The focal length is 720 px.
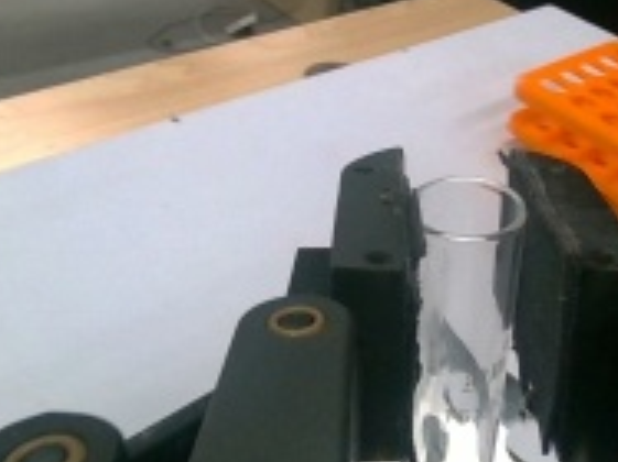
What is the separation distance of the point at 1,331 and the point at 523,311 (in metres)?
0.272

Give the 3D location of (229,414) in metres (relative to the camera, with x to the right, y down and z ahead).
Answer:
(-0.006, 0.015, 0.062)

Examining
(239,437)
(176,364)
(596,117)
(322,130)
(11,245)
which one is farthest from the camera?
(322,130)

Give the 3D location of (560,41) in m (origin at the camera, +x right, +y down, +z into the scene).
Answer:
(0.214, -0.162, 0.586)

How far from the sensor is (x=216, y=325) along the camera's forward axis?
0.324 m

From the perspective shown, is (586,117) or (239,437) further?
(586,117)

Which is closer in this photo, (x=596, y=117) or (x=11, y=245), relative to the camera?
(x=11, y=245)

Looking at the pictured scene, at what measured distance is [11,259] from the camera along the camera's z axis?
348 millimetres

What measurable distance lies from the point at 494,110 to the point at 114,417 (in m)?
0.326

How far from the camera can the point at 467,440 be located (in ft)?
0.325

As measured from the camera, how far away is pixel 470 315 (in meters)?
0.090

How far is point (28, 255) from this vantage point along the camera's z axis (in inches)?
13.77

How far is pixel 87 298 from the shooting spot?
33.2cm

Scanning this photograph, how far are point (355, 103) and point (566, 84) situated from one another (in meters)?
0.138

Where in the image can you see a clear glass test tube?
(467, 301)

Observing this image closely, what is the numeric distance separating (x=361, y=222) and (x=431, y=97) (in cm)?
42.4

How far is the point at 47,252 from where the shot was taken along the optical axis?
0.352m

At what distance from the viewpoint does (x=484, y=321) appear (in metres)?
0.091
